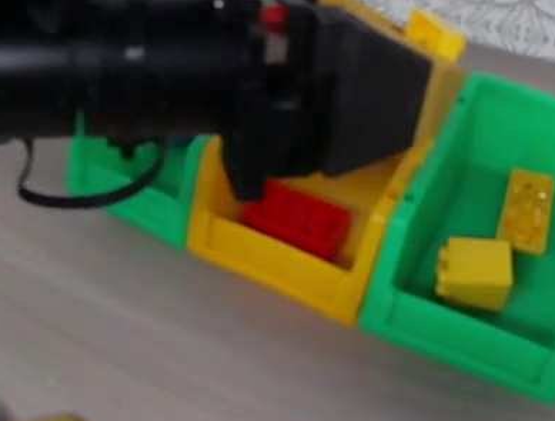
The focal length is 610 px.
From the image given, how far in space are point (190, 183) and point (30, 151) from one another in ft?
0.643

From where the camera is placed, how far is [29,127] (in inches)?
7.52

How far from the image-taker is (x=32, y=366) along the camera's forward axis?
37.1 centimetres

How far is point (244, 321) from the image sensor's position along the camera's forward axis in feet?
1.232

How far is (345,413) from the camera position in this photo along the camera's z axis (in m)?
0.327

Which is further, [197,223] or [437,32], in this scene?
[197,223]

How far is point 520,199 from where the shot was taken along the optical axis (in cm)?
37.2

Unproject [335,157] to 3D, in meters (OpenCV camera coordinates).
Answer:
(0.021, -0.019, 0.215)

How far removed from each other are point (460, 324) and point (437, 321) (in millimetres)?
12

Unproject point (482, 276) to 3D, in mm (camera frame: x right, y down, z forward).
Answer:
(117, 39, 330)

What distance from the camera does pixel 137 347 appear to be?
14.65 inches

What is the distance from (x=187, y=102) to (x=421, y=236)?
7.76 inches

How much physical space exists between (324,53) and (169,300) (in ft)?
0.802

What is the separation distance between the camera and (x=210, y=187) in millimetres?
365

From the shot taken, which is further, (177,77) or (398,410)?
(398,410)

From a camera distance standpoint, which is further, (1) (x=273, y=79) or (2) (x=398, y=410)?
(2) (x=398, y=410)

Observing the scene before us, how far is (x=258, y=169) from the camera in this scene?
20.1 cm

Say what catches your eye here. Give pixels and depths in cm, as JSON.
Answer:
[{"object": "red brick", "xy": [294, 217], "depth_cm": 39.1}]
